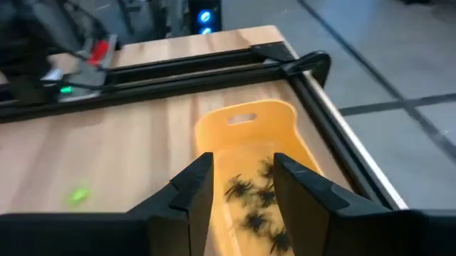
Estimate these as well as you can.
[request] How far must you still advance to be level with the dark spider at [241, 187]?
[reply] ~10.4 cm
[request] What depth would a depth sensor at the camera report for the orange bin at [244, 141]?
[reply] ~26.7 cm
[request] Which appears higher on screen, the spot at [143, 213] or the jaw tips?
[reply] the jaw tips
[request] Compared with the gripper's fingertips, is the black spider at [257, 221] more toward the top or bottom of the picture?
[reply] bottom
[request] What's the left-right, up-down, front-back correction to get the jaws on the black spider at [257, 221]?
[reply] right: 1.8 cm, down: 10.2 cm, forward: 7.4 cm
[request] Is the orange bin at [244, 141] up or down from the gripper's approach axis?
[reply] down
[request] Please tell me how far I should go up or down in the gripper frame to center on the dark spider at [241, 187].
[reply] down: 8.6 cm
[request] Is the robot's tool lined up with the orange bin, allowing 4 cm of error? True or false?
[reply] false
